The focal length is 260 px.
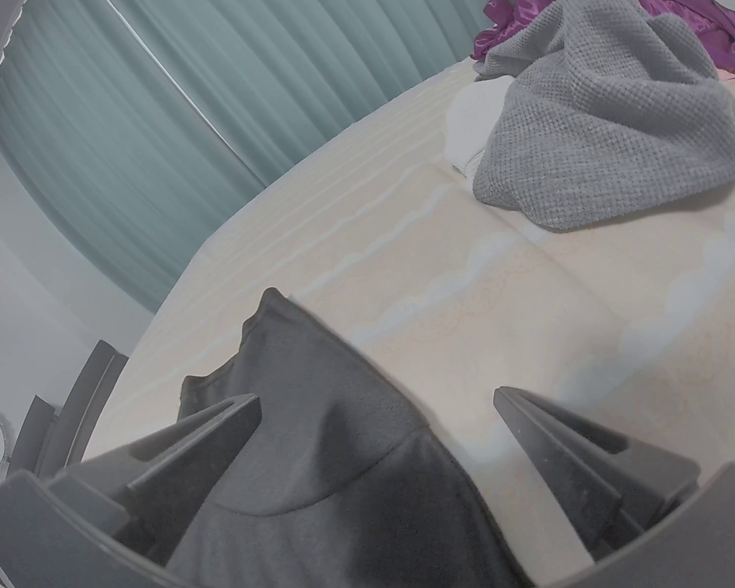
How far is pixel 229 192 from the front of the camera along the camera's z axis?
49.20 inches

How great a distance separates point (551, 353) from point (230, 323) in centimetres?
28.5

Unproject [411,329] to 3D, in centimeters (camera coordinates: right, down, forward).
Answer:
(2.2, 1.8, 12.5)

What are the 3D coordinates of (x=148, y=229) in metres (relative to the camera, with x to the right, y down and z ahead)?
(-1.466, -0.400, 1.352)

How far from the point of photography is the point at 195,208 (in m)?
1.293

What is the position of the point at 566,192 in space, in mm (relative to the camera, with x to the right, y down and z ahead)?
(93, -45, 94)

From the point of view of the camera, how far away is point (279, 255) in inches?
12.01

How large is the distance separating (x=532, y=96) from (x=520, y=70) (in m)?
0.106

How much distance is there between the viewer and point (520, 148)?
0.114 metres

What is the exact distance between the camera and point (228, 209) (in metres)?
1.316

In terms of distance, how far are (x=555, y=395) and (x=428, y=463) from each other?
0.049 metres

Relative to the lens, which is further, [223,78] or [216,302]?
[223,78]

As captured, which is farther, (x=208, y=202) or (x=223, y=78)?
(x=208, y=202)

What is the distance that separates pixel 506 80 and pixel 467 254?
7.81 inches

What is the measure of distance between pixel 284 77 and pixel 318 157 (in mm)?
657

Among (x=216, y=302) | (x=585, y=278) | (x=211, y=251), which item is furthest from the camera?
(x=211, y=251)

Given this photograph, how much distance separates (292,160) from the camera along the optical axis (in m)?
1.174

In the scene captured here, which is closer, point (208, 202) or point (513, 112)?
point (513, 112)

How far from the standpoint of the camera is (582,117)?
84 mm

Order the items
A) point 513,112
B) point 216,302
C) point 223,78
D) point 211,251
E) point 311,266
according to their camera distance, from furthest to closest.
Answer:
point 223,78 > point 211,251 > point 216,302 > point 311,266 > point 513,112

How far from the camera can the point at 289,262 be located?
0.888ft

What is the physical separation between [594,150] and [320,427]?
0.183 metres

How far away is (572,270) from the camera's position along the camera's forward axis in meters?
0.092
